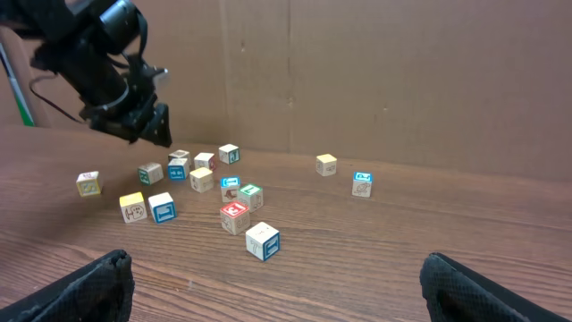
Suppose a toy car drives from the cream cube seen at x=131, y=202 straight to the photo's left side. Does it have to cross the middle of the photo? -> no
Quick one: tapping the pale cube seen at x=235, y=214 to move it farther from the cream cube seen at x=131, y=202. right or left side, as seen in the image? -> left
